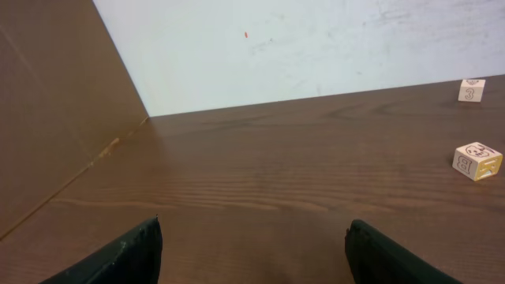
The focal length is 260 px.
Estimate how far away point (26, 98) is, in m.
0.464
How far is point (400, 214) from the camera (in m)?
0.280
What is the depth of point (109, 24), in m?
0.627
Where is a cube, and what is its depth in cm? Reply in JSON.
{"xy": [477, 160], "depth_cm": 28.1}
